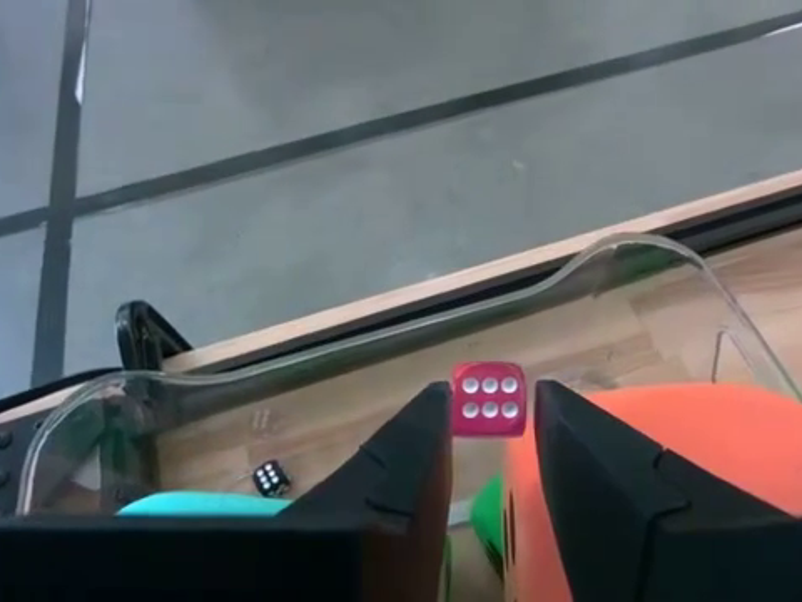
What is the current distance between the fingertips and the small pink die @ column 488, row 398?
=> About 0.6cm
